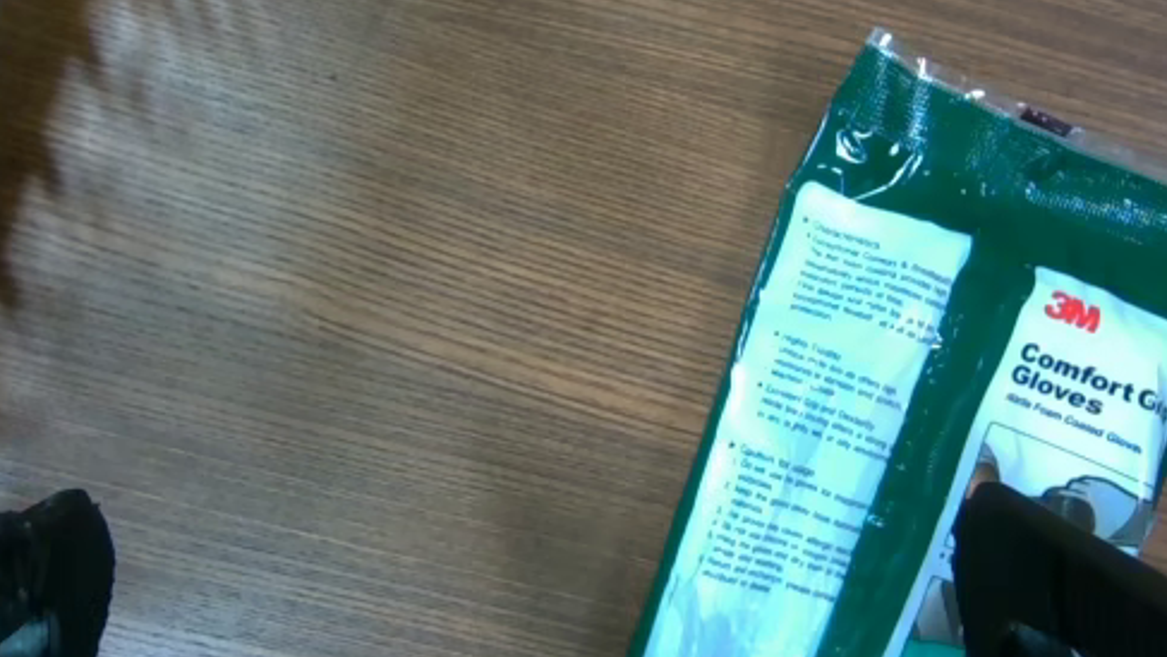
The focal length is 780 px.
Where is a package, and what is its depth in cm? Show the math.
Pixel: (983, 332)
Edges: (731, 351), (1156, 498)
Size in the image = √((1156 − 731)² + (498 − 351)²) = 450 px
Physical size ≈ 12.8 cm
Distance = focal length × physical size / size in the image = 780 × 12.8 / 450 = 22.2 cm
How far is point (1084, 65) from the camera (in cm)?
23.8
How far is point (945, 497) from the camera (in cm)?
21.9
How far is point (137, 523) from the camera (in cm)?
9.2
